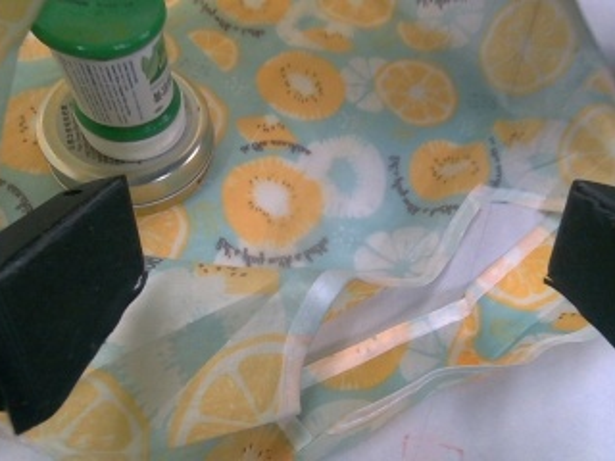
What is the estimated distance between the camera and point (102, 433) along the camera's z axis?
0.407ft

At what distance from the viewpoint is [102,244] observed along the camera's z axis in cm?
7.5

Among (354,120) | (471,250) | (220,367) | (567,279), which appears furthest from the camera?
(354,120)

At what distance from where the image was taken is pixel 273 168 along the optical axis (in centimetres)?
20.0

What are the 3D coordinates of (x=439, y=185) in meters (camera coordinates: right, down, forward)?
(0.066, -0.023, 0.207)

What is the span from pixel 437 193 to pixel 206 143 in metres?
0.112

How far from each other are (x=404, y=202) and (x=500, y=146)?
68mm

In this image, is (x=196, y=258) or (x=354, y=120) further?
(x=354, y=120)

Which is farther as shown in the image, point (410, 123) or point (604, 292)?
point (410, 123)

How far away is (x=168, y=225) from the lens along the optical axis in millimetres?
180

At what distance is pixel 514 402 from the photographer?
17.1 cm

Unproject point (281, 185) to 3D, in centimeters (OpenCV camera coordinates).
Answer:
(-1.2, -2.1, 19.7)

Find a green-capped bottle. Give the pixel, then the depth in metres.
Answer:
(116, 81), 0.134 metres

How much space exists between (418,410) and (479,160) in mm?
129

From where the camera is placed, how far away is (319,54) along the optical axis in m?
0.237

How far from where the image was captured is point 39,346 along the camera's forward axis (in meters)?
0.061

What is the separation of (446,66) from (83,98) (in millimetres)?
194

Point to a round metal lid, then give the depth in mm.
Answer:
(172, 177), 171 mm

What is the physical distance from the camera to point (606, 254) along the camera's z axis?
0.074 meters
